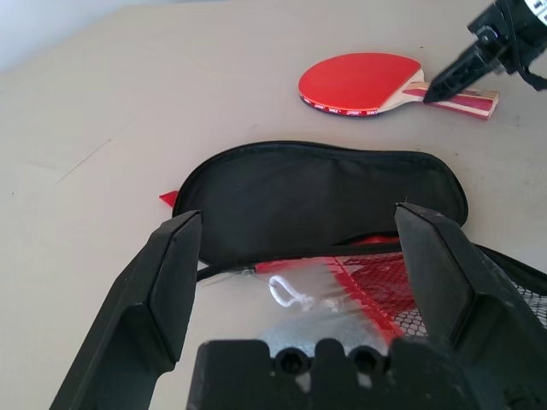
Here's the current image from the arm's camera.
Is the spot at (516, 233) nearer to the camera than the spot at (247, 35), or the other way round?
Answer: the spot at (516, 233)
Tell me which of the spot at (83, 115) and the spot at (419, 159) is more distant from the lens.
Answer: the spot at (83, 115)
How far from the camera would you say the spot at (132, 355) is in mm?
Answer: approx. 75 mm
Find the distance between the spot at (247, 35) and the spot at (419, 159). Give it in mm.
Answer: approx. 462 mm
